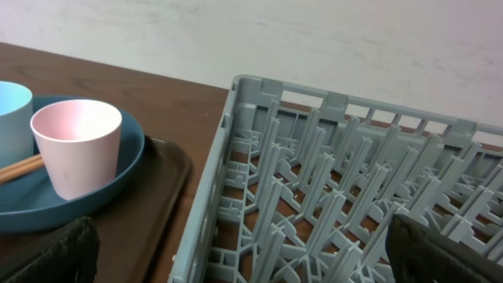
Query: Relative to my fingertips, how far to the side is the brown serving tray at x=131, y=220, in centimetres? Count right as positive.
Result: -10.4
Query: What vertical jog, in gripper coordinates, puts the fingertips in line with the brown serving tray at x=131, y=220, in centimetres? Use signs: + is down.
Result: 12.9
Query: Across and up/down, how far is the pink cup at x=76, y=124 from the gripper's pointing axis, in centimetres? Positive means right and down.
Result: [-16.6, 4.8]
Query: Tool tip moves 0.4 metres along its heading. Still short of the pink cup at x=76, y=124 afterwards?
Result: no
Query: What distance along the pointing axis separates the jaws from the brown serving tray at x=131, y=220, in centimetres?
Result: 15.8
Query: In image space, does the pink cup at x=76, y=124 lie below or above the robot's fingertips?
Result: above
